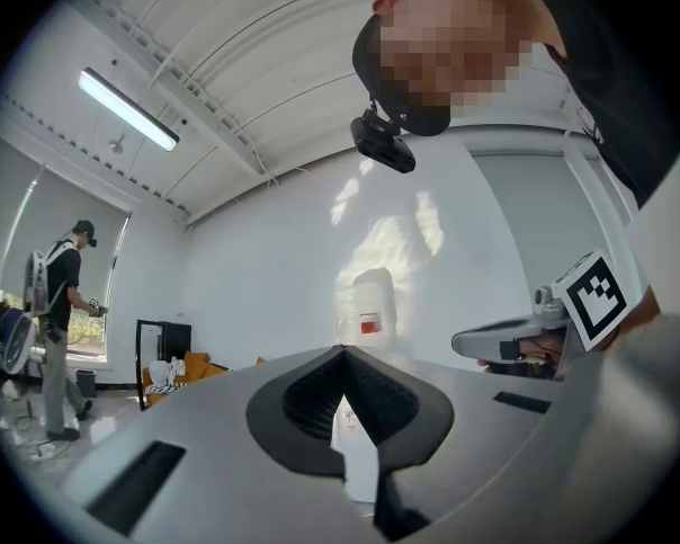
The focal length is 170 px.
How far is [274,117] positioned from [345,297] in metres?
1.830

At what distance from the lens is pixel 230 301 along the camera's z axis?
169.2 cm

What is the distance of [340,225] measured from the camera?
1.415 m

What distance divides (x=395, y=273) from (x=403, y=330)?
1.294ft

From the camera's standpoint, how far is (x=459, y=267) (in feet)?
3.314

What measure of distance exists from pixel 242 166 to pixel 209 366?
223.7 centimetres

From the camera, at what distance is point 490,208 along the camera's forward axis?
3.271 feet

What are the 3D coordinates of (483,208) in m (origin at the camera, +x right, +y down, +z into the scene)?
(1.098, -0.472, 1.018)

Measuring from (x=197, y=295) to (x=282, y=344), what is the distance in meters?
1.685

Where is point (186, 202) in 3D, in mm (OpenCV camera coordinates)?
(-2650, -1172, 2192)

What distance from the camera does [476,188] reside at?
1065 millimetres

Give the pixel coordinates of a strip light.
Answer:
[126, 107]

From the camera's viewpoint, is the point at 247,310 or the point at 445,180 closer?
the point at 445,180

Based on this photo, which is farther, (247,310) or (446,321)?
(247,310)

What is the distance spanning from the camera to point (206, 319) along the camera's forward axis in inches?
71.03

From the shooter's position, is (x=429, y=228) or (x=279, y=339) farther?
(x=279, y=339)

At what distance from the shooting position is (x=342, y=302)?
36.18 inches

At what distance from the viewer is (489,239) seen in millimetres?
967
